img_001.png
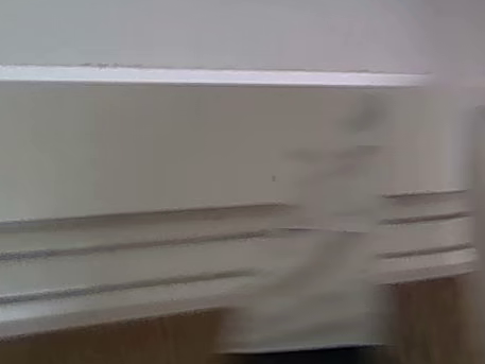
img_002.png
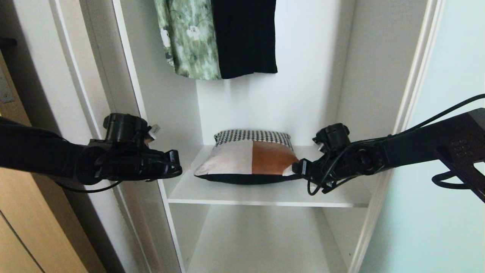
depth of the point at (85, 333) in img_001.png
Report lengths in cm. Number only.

80

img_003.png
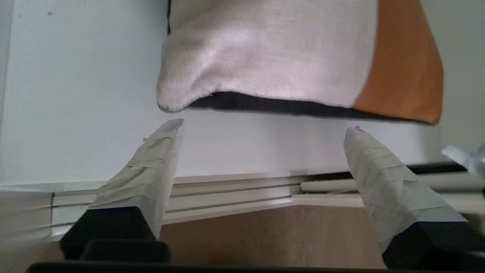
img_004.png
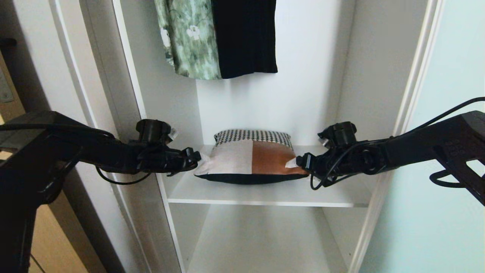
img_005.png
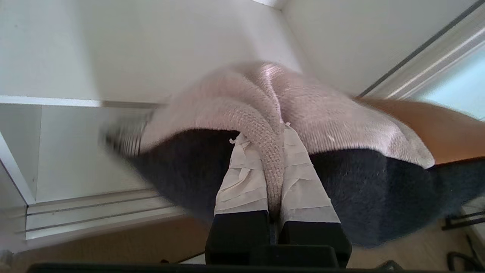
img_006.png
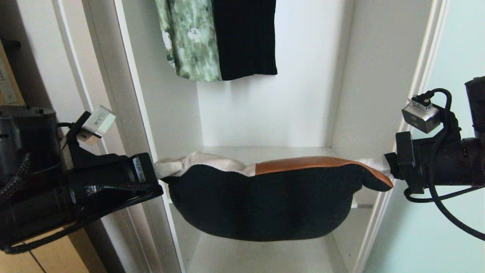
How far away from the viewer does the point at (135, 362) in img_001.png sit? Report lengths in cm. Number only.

82

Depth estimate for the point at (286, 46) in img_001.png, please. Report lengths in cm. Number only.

33

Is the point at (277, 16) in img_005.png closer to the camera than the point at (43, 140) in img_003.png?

no

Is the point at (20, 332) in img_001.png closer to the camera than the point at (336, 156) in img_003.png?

no

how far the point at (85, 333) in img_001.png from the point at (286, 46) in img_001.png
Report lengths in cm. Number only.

55

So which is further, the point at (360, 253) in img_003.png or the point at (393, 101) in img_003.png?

point at (360, 253) in img_003.png

